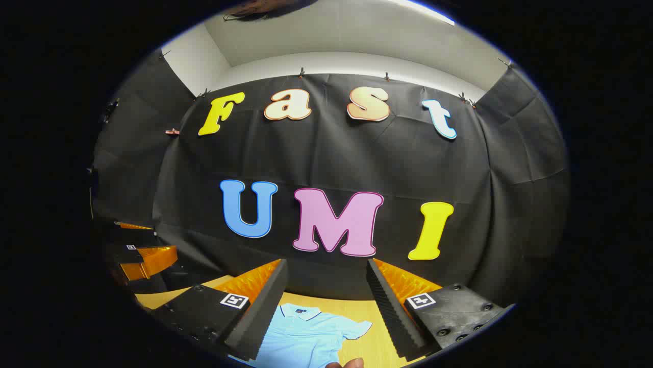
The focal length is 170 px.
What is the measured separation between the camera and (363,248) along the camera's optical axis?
612mm

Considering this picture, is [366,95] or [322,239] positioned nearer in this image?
[322,239]

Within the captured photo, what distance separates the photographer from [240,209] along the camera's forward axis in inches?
26.03

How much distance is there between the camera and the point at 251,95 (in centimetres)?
71.3

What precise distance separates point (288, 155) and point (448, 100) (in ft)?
3.731

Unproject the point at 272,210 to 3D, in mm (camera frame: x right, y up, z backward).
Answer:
(-227, -107, -657)

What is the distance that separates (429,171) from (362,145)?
13.15 inches

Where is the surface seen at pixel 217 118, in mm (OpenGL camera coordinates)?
(-601, 437, -677)

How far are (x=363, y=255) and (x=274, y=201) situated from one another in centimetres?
44.9

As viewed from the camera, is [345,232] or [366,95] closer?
[345,232]

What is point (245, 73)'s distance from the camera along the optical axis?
2.643ft

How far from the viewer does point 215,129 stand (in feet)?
2.189

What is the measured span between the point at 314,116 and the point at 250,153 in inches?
13.99

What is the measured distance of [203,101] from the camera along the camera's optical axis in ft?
2.286

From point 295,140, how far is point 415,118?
0.634 meters

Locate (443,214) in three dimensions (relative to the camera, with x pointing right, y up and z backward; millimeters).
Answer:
(515, -130, -581)

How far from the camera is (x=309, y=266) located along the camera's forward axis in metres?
0.633

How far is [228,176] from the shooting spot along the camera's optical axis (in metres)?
0.663

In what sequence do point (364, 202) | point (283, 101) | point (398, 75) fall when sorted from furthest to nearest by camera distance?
point (398, 75) > point (283, 101) > point (364, 202)

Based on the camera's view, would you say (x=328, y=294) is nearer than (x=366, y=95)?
Yes

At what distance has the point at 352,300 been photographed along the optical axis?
0.647 metres

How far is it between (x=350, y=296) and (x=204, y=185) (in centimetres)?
94.7

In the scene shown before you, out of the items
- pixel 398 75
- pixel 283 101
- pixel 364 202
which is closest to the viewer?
pixel 364 202
